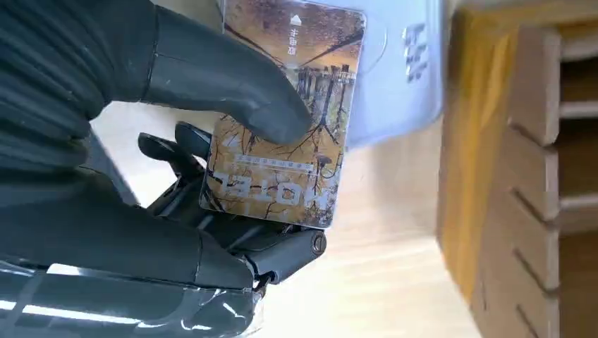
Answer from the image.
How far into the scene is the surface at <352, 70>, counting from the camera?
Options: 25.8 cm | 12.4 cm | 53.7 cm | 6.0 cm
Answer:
12.4 cm
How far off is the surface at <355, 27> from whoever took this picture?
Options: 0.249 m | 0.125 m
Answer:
0.125 m
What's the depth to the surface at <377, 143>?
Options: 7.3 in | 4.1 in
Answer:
7.3 in
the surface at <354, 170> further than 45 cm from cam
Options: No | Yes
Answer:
No
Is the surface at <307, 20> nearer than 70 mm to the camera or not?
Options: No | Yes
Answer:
No
